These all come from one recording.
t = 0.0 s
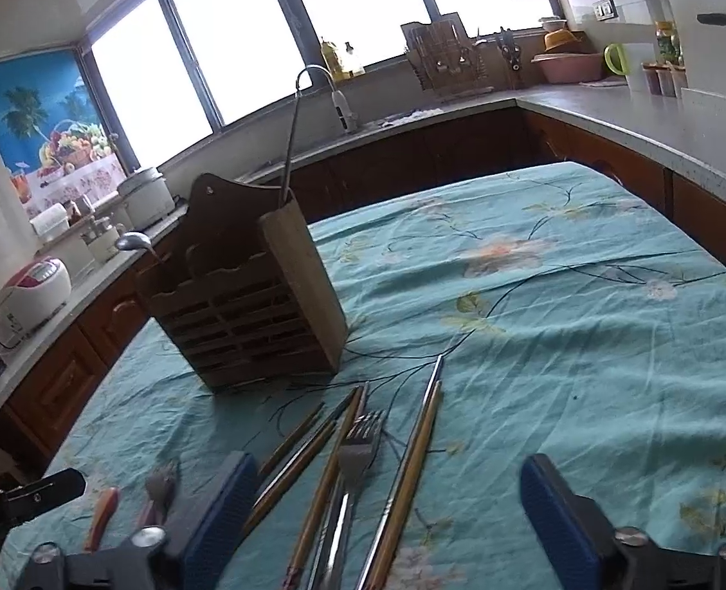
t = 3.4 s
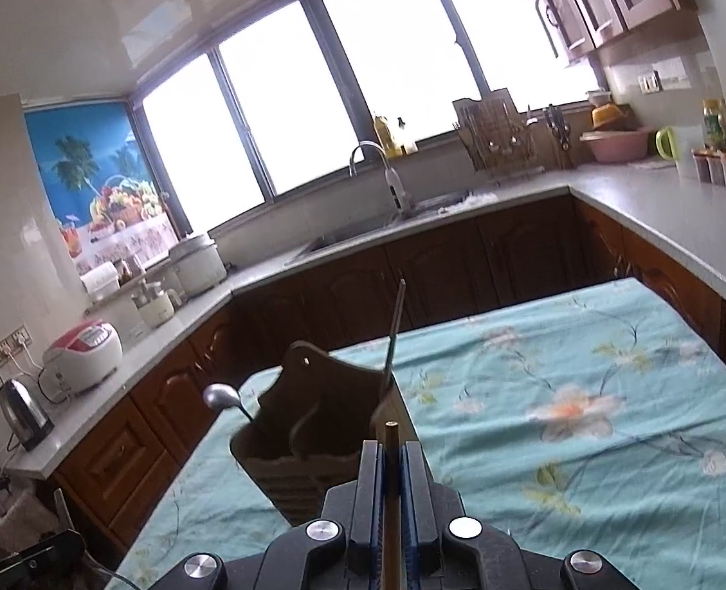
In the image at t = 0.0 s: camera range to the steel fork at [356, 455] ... 0.231 meters.
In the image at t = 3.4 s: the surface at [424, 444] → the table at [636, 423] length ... 0.232 meters.
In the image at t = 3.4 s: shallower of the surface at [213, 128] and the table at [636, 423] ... The table at [636, 423].
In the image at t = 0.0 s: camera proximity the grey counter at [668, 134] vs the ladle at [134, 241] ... The ladle.
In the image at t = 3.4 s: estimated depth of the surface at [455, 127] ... 1.665 meters.
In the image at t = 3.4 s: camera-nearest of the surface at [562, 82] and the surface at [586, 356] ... The surface at [586, 356].
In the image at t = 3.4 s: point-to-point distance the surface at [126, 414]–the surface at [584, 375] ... 1.195 meters.
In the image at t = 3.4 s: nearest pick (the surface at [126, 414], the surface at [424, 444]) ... The surface at [424, 444].
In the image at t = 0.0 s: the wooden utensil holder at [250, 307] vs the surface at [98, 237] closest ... The wooden utensil holder at [250, 307].
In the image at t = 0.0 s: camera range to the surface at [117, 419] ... 0.392 meters.
